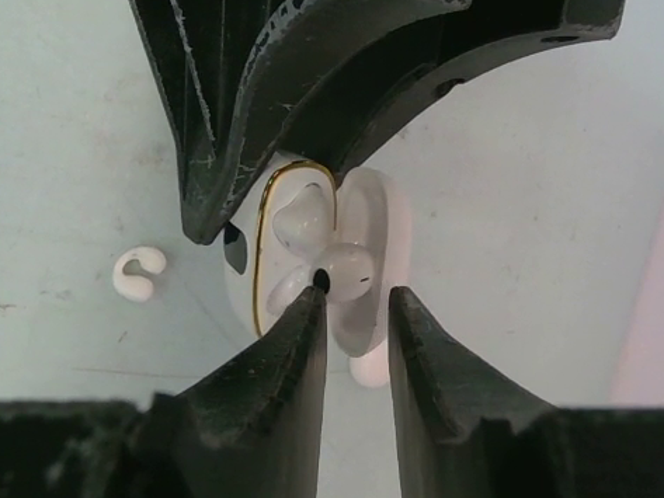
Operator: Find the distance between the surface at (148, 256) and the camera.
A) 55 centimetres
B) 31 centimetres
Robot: B
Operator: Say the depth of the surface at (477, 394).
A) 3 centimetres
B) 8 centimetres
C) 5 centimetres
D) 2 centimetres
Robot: B
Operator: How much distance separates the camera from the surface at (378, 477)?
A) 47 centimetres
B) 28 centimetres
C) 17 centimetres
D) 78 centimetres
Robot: A
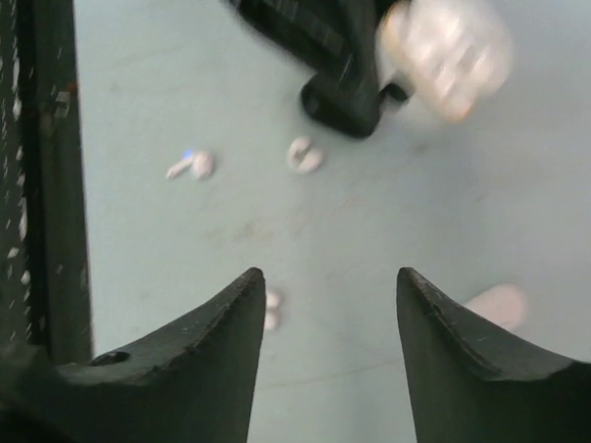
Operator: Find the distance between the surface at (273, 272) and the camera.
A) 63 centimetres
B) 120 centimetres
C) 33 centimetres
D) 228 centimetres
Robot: C
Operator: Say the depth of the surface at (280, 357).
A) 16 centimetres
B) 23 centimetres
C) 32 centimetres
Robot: C
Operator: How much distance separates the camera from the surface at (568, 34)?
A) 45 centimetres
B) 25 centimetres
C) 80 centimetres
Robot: A
